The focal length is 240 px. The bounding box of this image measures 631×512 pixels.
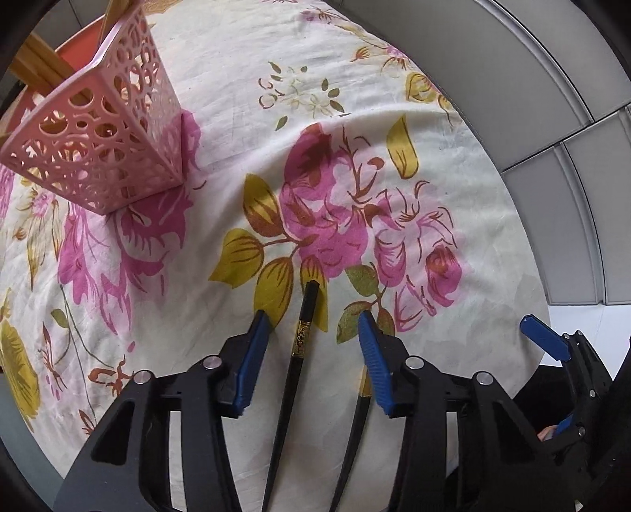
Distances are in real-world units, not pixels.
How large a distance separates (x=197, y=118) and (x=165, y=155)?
2.17 inches

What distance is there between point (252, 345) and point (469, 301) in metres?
0.146

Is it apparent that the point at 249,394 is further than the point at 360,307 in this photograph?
No

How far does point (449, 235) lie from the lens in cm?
14.9

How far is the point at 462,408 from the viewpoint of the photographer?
6.3 cm

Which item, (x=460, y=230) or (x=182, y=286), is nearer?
(x=182, y=286)

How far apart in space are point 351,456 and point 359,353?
76mm

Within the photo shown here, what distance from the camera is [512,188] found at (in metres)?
0.459

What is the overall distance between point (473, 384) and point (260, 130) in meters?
0.173

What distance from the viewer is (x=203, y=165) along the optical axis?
13.1cm

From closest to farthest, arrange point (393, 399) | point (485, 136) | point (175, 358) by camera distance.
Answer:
1. point (393, 399)
2. point (175, 358)
3. point (485, 136)

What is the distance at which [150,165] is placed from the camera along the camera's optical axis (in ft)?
0.314

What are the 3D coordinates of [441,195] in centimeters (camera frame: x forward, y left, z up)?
(15.2, -8.9, 4.4)

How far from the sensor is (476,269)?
0.150m

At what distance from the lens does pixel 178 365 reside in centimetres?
11.5

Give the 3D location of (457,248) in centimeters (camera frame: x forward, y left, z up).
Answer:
(14.9, -9.8, 0.6)

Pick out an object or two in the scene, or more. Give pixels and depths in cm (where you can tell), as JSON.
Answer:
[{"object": "pink openwork holder", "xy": [107, 134]}, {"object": "desk", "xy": [454, 189], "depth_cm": 15.4}, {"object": "floral cloth", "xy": [245, 118], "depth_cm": 13.9}]

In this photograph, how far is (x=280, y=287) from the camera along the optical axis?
0.129 m
